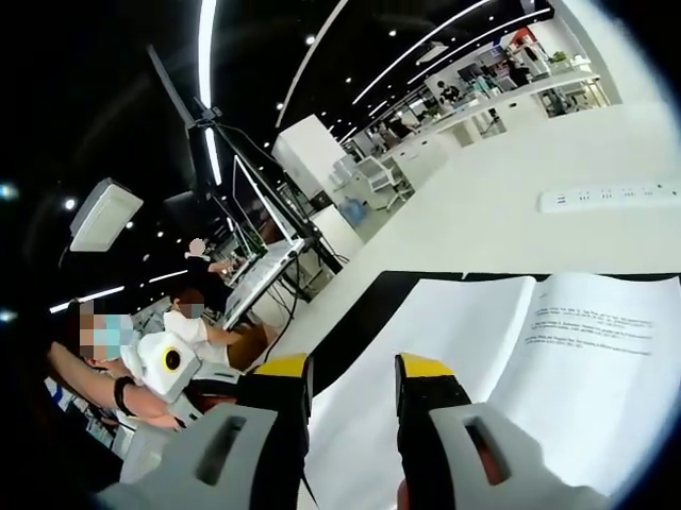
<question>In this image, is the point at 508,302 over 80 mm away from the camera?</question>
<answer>Yes</answer>
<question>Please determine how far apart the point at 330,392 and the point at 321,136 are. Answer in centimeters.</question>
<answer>490.9 cm</answer>
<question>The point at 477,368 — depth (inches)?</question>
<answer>5.9 in</answer>
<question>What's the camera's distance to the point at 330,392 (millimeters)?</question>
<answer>247 mm</answer>
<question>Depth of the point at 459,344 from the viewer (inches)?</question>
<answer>7.3 in</answer>
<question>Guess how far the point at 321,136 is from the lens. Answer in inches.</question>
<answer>167.3 in</answer>
